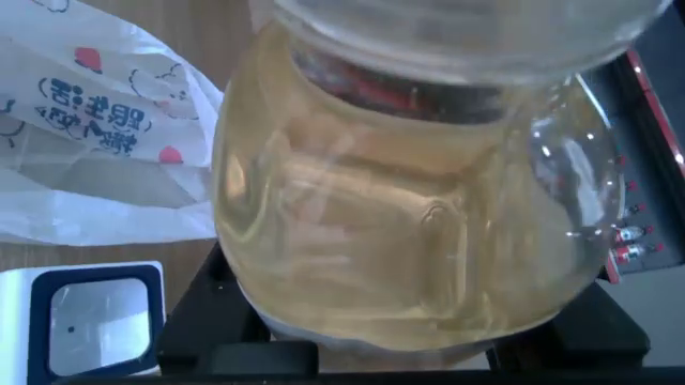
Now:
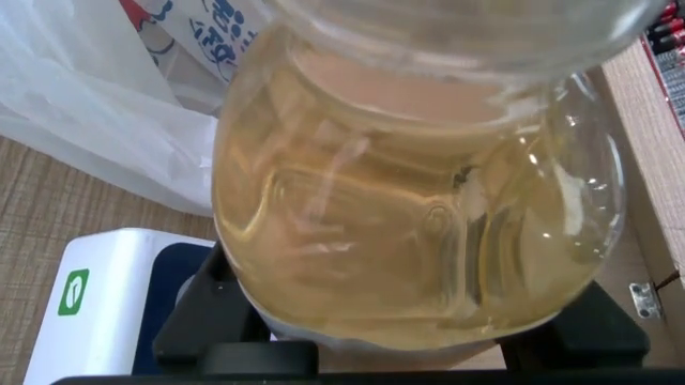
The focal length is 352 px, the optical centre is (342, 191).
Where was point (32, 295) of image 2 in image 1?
out of view
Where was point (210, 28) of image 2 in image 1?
[52, 108]
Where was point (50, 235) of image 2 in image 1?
out of view
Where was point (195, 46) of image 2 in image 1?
[43, 122]
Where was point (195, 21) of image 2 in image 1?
[39, 107]
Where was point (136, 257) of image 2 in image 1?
[20, 285]
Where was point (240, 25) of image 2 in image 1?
[80, 95]
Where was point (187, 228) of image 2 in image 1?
[64, 254]
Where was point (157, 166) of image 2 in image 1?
[23, 233]
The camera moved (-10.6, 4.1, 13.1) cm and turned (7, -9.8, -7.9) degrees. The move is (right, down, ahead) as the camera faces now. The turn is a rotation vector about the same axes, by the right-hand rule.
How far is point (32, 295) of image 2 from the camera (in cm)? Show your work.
Same point in image 1: out of view, so can't triangulate
Depth by eye ≈ 14.1 cm
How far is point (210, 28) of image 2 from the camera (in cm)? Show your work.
Same point in image 1: (52, 108)
Lens distortion: small
With the camera's turn undone = (52, 108) rotated by (-7, 9.8, 7.9) degrees = (156, 129)
Disparity in y = 129 - 28 = 101 px
Pixels from centre = 129 - 191 = -62 px
Depth = (focal length * move down - pixels from centre * move ahead) / disparity = (352 * 4.1 - (-62) * 13.1) / 101 = (1443.2 - (-812.2)) / 101 = 2255.4 / 101 = 22.3 cm
